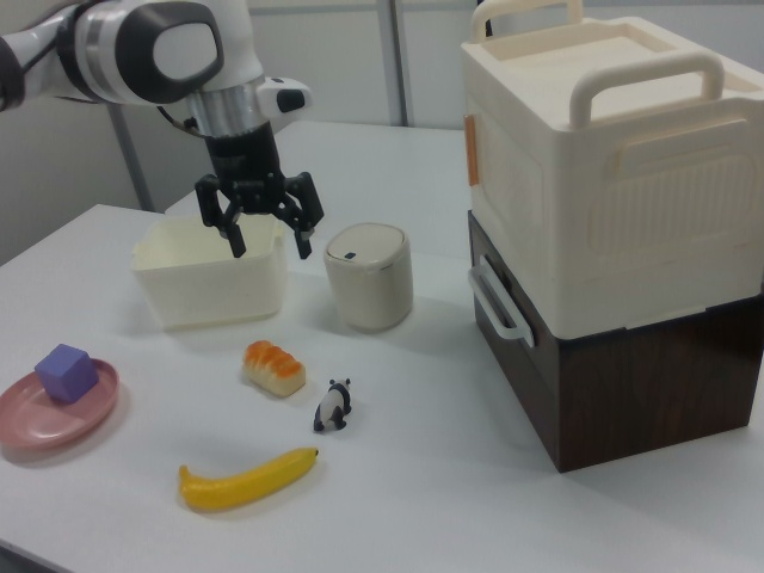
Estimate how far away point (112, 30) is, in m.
0.64
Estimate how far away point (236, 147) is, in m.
0.78
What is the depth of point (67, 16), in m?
0.69
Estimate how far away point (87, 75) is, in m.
0.68
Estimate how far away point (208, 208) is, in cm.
86.3
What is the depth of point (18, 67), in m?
0.67
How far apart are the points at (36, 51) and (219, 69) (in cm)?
16.9
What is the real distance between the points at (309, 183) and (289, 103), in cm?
9.1
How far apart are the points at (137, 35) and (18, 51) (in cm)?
12.5
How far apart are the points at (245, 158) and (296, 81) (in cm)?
10.2
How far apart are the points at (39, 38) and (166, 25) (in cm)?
13.9
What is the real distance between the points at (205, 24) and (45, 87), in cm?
17.0
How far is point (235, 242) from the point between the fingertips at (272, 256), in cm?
4.8
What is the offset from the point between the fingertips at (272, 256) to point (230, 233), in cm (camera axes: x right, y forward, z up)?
-4.9, -1.0, 2.7
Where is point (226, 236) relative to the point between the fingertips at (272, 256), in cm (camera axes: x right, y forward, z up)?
-5.7, -0.1, 2.3
